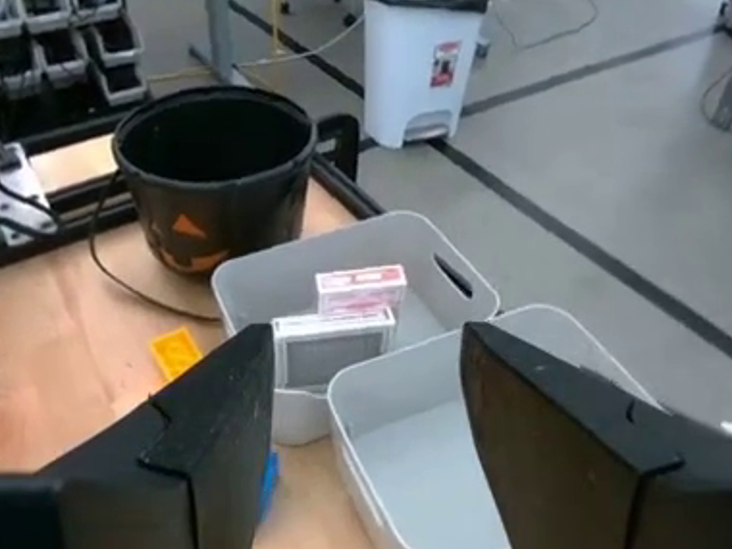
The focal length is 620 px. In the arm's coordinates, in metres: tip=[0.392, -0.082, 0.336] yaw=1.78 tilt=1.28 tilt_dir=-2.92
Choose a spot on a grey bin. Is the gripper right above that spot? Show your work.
Grey bin: pixel (261, 282)
Where the gripper would land: below the image
Error right in the image: about -0.058 m
Error up in the image: about 0.313 m
Image right, in the arm's axes = (cos(yaw), sin(yaw)) = (cos(1.78), sin(1.78)) = (-0.208, 0.978)
Image up, in the arm's axes = (-sin(yaw), cos(yaw)) = (-0.978, -0.208)
Move = error right * image right + error up * image up = -0.058 * (-0.208, 0.978) + 0.313 * (-0.978, -0.208) = (-0.294, -0.122) m
New position = tip + move = (0.392, -0.082) + (-0.294, -0.122) = (0.098, -0.204) m
Distance to move = sqrt((-0.294)^2 + (-0.122)^2) = 0.318 m
Lined up (within 0.02 m)? 0.318 >= 0.02, so no
